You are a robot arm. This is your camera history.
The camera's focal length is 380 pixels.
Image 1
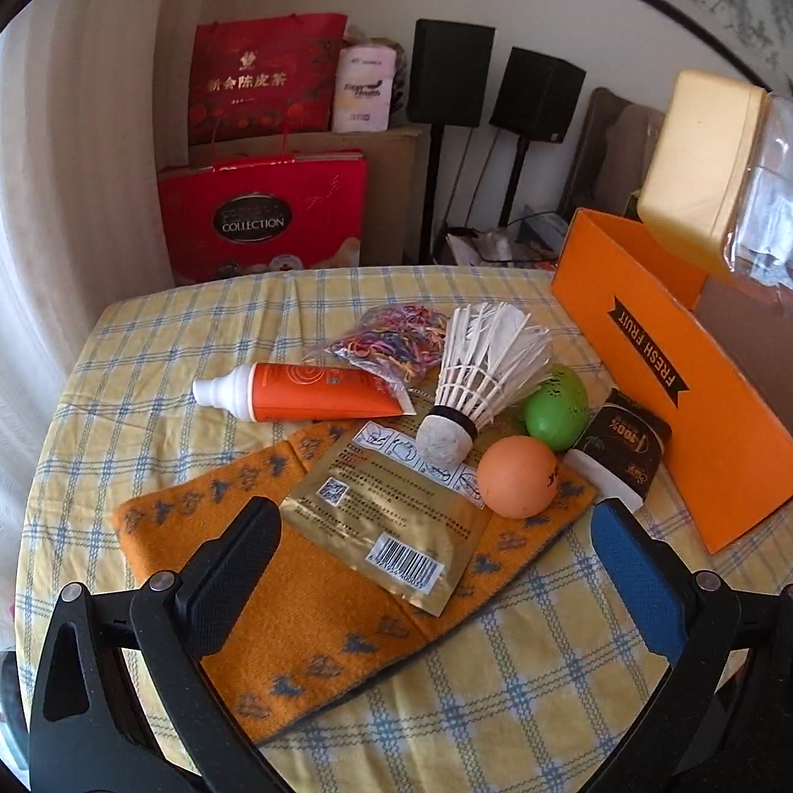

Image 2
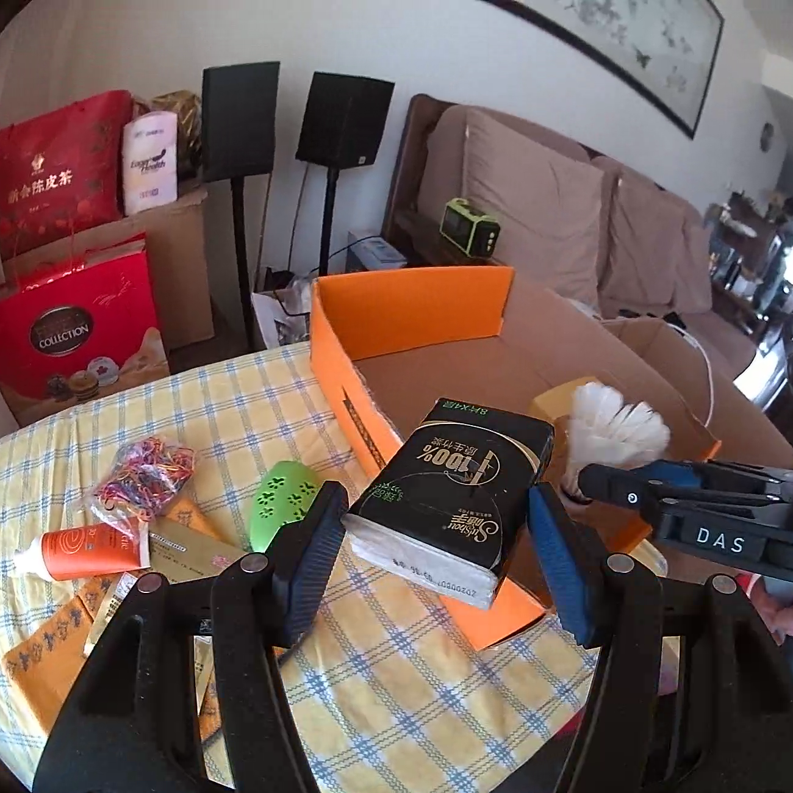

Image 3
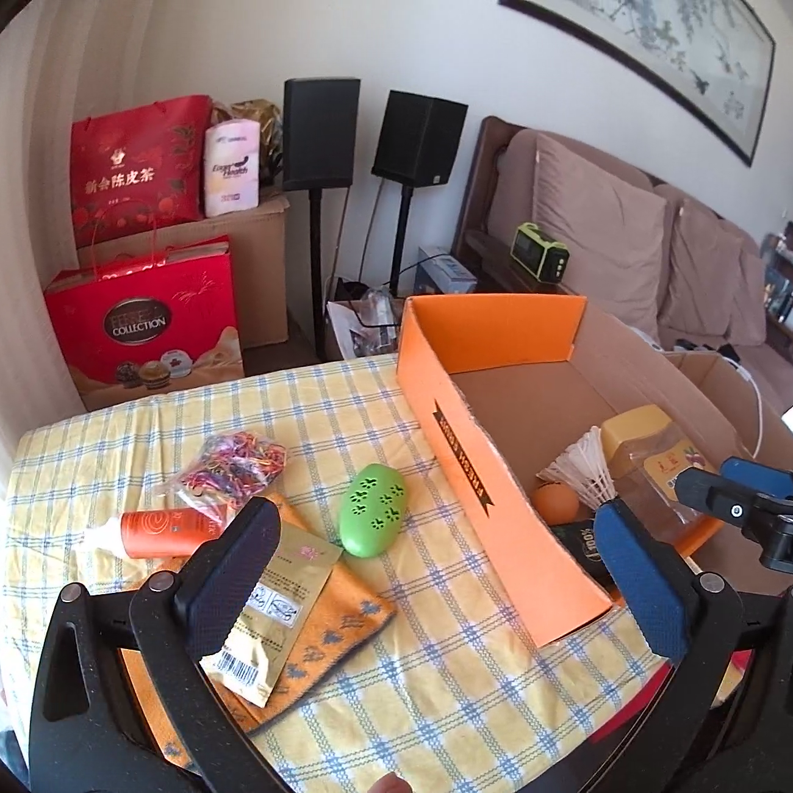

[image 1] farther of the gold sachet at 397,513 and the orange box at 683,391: the orange box
